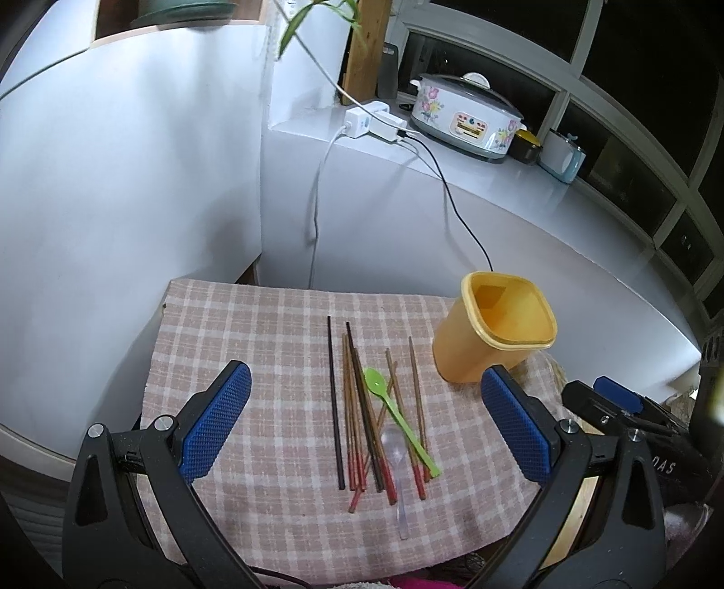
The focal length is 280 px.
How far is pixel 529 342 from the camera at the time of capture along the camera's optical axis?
278 mm

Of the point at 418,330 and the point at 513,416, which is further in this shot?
the point at 418,330

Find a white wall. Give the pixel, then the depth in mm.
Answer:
[136, 190], 234 mm

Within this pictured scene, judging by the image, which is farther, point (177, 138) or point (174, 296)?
point (174, 296)

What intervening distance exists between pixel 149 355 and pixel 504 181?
2.406ft

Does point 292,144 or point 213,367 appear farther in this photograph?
point 292,144

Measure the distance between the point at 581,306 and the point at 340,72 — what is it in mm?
782

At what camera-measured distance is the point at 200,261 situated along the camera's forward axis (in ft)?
1.382

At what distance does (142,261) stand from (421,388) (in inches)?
16.56

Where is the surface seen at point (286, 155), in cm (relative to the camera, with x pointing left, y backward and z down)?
(13.7, -45.4, -23.3)

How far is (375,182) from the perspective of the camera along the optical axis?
0.444 metres

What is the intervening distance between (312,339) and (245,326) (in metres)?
0.098

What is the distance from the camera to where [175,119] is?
0.779 feet

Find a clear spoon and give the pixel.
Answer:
(395, 458)

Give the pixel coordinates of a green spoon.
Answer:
[398,417]

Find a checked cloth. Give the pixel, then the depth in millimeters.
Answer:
(254, 345), 349 millimeters

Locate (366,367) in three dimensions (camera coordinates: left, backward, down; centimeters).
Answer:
(-0.7, -36.9, 11.3)

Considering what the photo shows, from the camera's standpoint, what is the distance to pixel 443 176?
415 millimetres

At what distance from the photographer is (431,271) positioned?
1.745 ft

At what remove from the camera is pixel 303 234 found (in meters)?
0.572

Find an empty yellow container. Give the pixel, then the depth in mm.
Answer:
[493, 335], 278 mm

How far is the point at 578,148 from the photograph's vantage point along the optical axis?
62.8 centimetres
